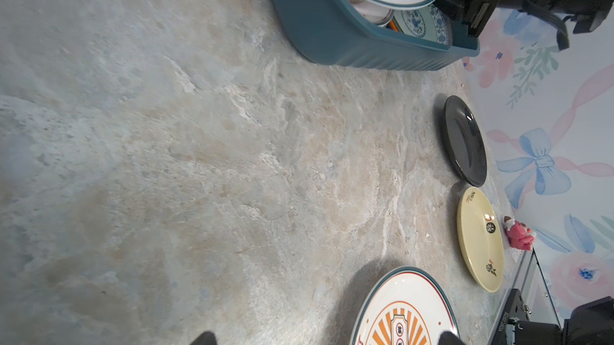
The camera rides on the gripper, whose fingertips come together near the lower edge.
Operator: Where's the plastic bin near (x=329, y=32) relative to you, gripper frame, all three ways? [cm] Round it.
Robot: left 0, then up 11, then forward 17
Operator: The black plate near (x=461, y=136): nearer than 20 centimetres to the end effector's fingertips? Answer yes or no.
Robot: No
